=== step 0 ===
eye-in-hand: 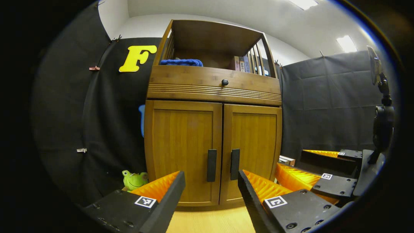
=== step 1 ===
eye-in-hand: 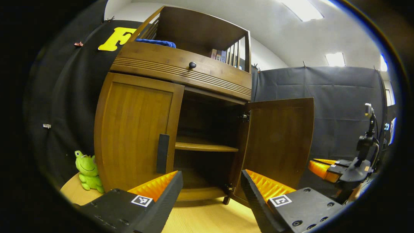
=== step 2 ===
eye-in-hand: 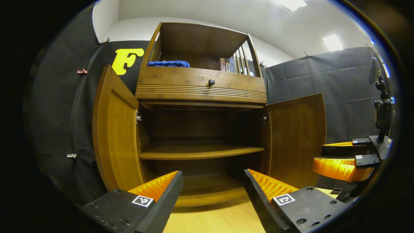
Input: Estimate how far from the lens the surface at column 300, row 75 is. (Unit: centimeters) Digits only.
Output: 97.2
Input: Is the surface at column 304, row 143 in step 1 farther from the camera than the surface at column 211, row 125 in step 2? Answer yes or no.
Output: No
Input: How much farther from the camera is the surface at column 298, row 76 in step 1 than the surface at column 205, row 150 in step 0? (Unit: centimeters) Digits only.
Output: 53.3
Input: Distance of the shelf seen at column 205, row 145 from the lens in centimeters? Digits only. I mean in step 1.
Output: 48.3
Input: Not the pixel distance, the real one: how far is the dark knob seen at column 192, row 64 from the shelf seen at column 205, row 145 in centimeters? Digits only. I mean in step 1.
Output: 35.7
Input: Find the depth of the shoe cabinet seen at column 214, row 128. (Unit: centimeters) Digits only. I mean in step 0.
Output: 43.8
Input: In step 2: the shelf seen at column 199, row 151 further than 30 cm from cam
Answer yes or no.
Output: Yes
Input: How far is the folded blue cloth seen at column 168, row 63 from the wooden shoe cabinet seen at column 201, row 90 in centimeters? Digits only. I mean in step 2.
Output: 21.5
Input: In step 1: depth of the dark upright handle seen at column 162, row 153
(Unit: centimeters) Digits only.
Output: 34.9
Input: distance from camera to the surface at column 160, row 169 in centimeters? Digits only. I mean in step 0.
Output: 39.5
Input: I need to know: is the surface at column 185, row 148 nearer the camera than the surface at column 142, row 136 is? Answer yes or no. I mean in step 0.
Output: Yes
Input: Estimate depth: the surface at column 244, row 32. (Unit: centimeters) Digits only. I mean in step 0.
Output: 59.6
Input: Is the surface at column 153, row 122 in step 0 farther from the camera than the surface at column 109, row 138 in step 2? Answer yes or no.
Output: Yes
